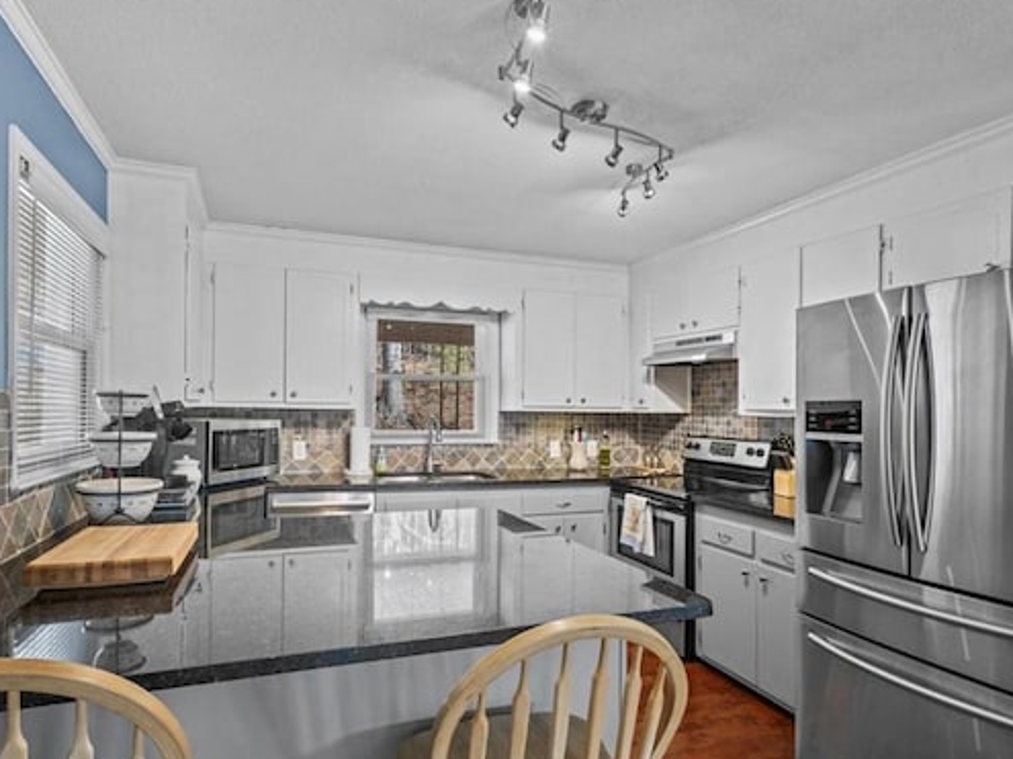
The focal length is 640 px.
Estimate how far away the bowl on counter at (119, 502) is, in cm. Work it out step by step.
Edge pixels: (75, 490), (163, 488)
Physical span: about 24.6 cm
Span in pixels = sqrt((163 - 75)^2 + (490 - 488)^2) = 88 px
Distance from the camera = focal length * physical span / span in pixels = 640 * 24.6 / 88 = 178.9 cm
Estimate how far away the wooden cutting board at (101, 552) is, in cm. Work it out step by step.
Edge pixels: (25, 565), (191, 554)
Physical span: about 36.7 cm
Span in pixels = sqrt((191 - 25)^2 + (565 - 554)^2) = 166 px
Distance from the camera = focal length * physical span / span in pixels = 640 * 36.7 / 166 = 141.5 cm
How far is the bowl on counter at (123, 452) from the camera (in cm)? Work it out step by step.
Edge pixels: (88, 438), (157, 439)
Physical span: about 20.4 cm
Span in pixels = sqrt((157 - 88)^2 + (439 - 438)^2) = 69 px
Distance from the camera = focal length * physical span / span in pixels = 640 * 20.4 / 69 = 189.2 cm
